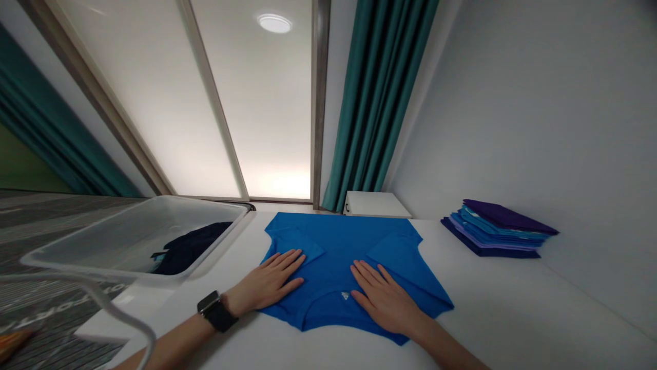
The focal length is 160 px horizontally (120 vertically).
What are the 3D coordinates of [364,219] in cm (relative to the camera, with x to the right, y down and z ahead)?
(14.0, 16.1, 61.7)

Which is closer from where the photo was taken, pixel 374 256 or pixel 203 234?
pixel 374 256

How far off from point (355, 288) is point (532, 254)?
0.57 m

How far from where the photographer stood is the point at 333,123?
1.16 metres

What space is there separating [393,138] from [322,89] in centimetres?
67.0

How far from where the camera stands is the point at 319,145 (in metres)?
1.36

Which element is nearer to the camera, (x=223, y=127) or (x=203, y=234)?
(x=203, y=234)

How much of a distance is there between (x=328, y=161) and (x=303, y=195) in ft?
2.64

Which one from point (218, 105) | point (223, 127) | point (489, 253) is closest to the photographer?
point (489, 253)

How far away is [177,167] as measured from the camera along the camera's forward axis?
1757mm

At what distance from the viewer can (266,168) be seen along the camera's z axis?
5.520ft

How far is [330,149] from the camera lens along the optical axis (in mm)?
1303

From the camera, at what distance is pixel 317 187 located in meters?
1.68

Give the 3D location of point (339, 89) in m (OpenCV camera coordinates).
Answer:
(0.073, -0.827, 1.021)

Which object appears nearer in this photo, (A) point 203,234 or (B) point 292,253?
(B) point 292,253

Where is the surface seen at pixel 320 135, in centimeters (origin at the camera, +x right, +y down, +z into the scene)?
(-6.3, -55.9, 130.5)

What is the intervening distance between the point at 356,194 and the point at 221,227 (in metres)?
1.02

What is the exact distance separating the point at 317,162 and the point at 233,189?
1164 millimetres

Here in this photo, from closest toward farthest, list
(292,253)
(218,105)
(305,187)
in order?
(292,253) → (218,105) → (305,187)

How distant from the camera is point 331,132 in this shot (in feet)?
4.00

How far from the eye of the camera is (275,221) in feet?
1.89

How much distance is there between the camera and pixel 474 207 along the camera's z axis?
1.758ft

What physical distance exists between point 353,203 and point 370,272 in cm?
89.6
